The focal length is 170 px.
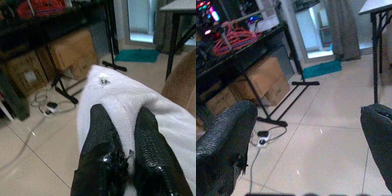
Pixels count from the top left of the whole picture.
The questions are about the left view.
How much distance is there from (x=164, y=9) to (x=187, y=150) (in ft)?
2.777

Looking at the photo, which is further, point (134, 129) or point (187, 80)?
point (187, 80)

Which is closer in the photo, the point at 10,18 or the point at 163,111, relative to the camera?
the point at 163,111

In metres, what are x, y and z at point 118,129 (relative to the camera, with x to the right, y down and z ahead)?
(0.008, 0.012, 0.065)

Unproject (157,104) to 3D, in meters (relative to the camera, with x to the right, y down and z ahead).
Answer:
(0.038, 0.004, 0.105)

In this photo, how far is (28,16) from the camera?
1.237 m

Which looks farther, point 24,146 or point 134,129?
point 24,146

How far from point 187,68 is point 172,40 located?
0.457 meters

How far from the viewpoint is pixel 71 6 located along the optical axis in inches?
57.63

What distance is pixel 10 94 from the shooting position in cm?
131.9

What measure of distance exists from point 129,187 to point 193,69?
0.490 m

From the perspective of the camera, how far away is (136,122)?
7.0cm

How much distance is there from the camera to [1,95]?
1.309 meters

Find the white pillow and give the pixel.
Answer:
(110, 94)

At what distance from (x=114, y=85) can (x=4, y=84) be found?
1.344 metres

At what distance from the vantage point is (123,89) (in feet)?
0.360

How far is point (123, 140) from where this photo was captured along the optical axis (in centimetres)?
6.4

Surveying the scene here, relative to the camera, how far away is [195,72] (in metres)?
0.457
